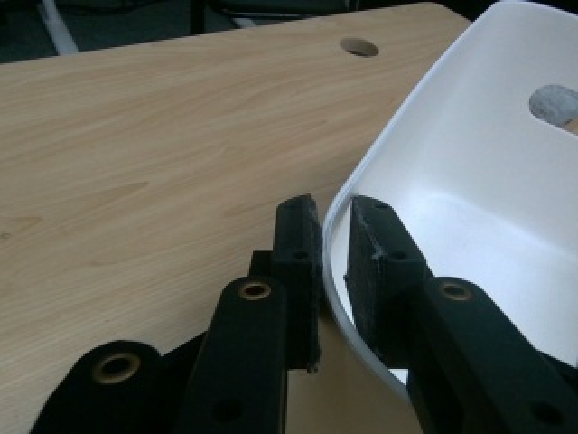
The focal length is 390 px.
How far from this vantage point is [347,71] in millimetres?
443

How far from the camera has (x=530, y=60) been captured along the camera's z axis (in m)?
0.234

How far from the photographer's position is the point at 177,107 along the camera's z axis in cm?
35.4

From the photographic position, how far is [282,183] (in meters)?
0.309

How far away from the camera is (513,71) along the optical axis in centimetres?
24.1

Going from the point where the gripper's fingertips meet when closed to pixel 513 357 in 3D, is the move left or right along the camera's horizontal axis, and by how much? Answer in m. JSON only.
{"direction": "right", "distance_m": 0.021}

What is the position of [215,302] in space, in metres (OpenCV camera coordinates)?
(-0.044, 0.051, 0.235)

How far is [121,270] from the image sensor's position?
0.240m

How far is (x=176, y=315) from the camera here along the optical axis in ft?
0.742

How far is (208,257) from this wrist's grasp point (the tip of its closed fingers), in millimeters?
156

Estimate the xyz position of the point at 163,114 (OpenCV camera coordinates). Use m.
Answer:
(-0.109, -0.089, 0.343)

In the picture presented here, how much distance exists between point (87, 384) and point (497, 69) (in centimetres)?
27.1

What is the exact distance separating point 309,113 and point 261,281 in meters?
0.325

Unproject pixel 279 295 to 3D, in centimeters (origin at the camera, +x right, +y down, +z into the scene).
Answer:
(-0.2, 1.4, 7.2)

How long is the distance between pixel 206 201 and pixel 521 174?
22.4 centimetres

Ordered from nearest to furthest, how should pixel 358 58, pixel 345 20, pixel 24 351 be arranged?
pixel 24 351 → pixel 358 58 → pixel 345 20

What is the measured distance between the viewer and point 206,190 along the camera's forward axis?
293 millimetres

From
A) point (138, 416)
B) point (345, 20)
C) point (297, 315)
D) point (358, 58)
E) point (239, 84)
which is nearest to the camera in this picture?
point (138, 416)

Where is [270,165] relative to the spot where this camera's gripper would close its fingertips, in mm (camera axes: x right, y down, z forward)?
(-26, -50, 207)

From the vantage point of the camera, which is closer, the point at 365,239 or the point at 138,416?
the point at 138,416

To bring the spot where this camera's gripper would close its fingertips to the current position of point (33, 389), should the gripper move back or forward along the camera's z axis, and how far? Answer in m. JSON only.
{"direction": "forward", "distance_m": 0.078}

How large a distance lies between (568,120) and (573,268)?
24.2 cm

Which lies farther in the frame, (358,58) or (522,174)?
(358,58)

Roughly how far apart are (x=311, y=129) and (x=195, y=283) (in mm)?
188

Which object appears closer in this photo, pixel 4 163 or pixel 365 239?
pixel 365 239

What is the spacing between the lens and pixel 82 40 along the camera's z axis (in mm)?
1524

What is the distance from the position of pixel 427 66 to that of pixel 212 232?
36.7 cm
